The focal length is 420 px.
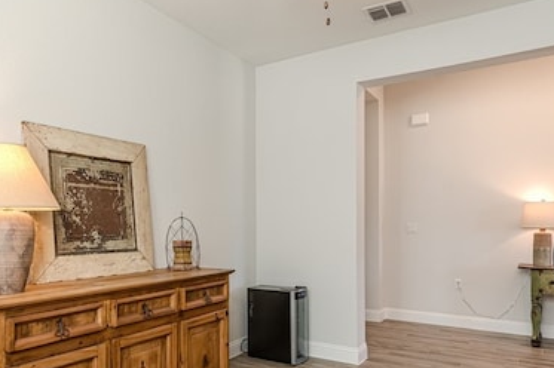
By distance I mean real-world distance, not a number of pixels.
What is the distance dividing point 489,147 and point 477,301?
1.76 metres

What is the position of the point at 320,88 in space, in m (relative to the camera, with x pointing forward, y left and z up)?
(4.08, -0.39, 0.89)

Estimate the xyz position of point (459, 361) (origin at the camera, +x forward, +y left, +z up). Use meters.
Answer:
(3.67, -1.62, -1.59)

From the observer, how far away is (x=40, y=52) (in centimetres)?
242

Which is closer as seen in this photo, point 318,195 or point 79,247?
point 79,247

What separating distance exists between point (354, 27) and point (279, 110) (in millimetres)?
1046

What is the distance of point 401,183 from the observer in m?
5.42

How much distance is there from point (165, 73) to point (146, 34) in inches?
11.9

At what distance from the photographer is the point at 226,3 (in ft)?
10.6

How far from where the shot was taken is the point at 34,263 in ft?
7.06

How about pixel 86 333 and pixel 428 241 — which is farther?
pixel 428 241

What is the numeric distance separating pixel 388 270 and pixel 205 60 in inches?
136

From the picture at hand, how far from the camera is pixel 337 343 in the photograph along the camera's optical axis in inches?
147

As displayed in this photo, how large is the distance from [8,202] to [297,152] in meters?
2.77

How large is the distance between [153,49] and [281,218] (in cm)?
192

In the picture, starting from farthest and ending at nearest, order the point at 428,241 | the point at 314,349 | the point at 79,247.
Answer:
the point at 428,241 > the point at 314,349 > the point at 79,247

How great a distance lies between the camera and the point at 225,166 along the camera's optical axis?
12.9ft

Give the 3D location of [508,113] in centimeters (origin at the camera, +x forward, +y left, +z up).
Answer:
(485, -253, 75)

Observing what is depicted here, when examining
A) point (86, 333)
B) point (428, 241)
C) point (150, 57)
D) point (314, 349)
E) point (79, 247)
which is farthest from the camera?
point (428, 241)

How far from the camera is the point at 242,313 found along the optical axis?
12.9 ft

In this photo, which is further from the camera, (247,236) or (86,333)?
(247,236)

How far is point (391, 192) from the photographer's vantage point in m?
5.49

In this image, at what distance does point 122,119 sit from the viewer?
291cm
